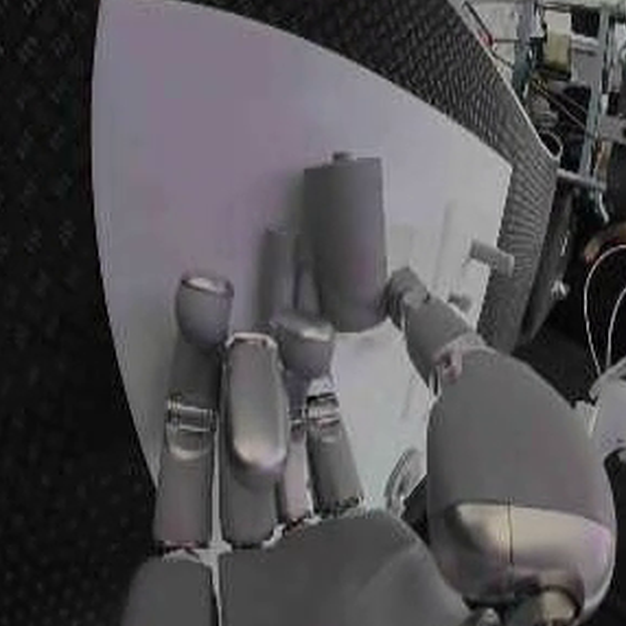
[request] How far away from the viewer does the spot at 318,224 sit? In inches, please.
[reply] 4.8
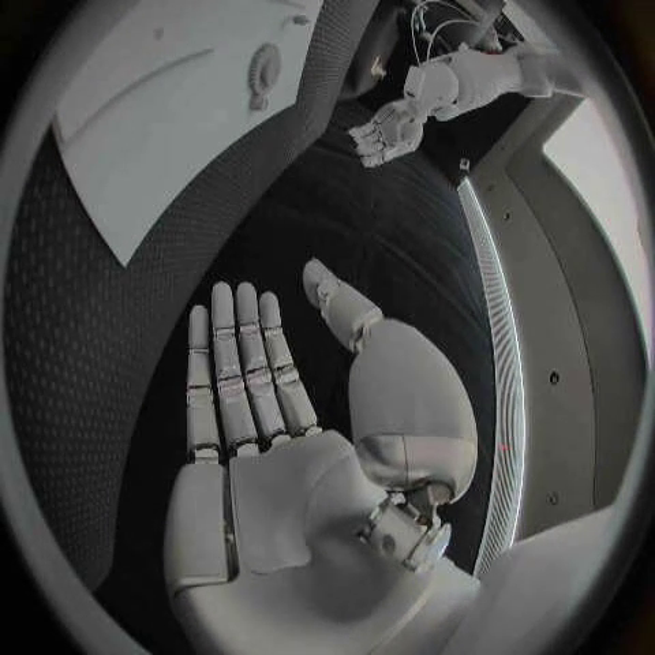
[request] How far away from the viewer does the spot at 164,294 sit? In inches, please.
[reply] 7.7
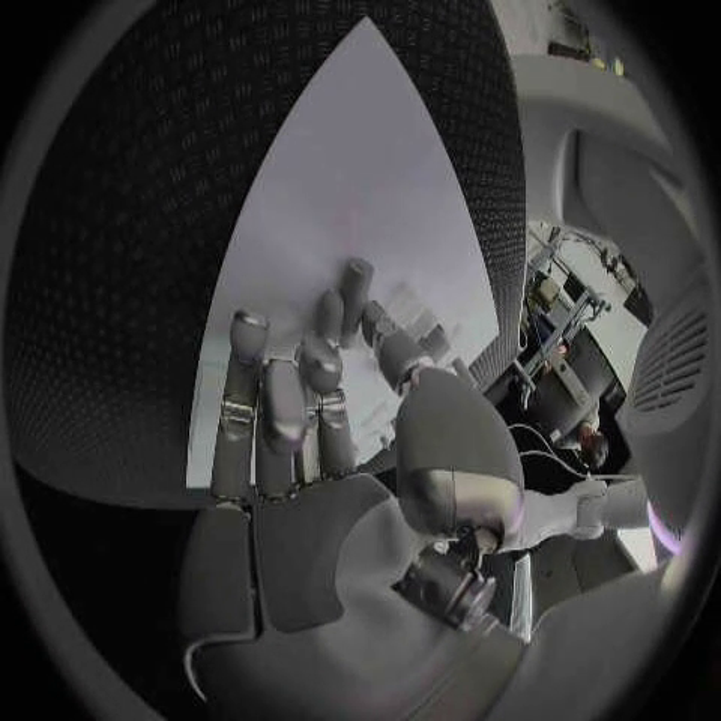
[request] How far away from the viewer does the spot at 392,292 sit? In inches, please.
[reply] 5.7
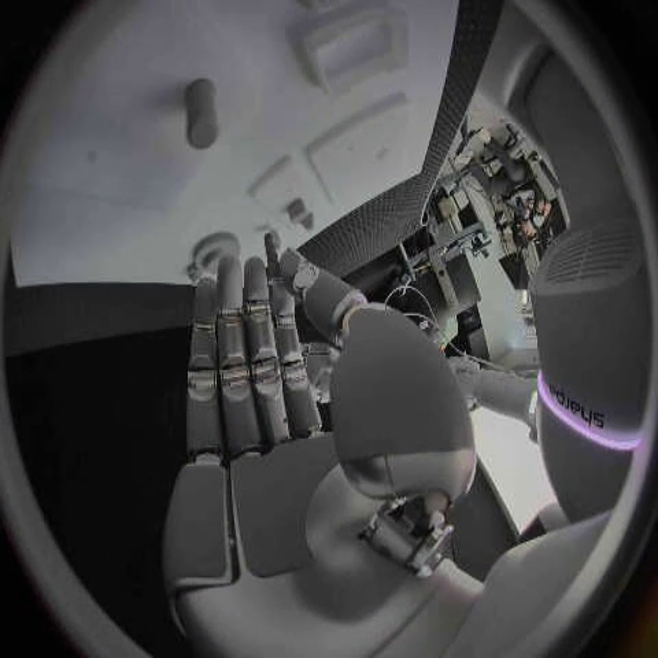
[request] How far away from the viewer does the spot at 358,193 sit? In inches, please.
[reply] 10.1
